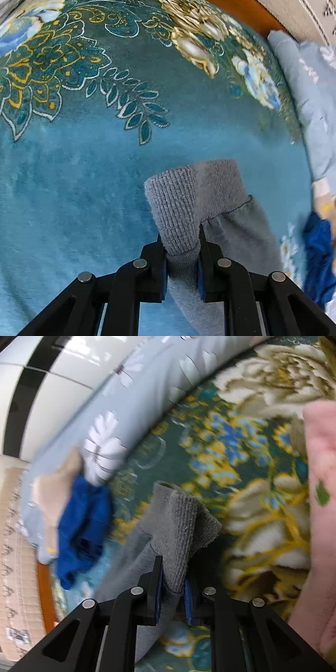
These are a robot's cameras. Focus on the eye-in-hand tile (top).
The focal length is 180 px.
the teal flowered bedspread at pixel column 63, row 169 distance from the surface at column 178, row 261 = 4.5 inches
the surface at column 61, row 126 distance from the surface at column 261, row 68 = 20.6 inches
the surface at column 202, row 108 distance from the surface at column 309, row 286 = 20.0 inches
the surface at column 255, row 73 distance from the surface at column 208, row 253 = 18.2 inches
the teal flowered bedspread at pixel column 63, row 169 camera range = 5.1 inches
